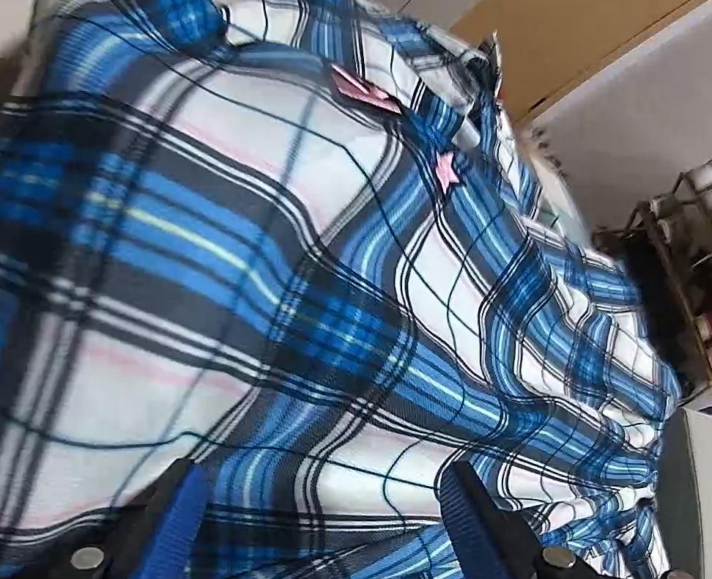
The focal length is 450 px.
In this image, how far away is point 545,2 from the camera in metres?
1.548

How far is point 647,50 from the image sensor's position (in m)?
1.633

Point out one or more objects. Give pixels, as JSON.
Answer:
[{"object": "shirt", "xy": [247, 295]}]

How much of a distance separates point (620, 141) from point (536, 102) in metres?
0.503

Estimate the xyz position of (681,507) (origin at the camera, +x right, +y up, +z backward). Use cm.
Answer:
(40.8, -24.2, -39.7)

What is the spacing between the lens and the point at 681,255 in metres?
1.267

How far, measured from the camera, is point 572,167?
76.28 inches

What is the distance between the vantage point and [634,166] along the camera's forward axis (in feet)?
5.447

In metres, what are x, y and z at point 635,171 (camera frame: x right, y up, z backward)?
(1.214, 0.552, -1.652)

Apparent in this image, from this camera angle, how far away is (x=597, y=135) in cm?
184.3

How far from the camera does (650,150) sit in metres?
1.602

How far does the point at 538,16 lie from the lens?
1.615 m
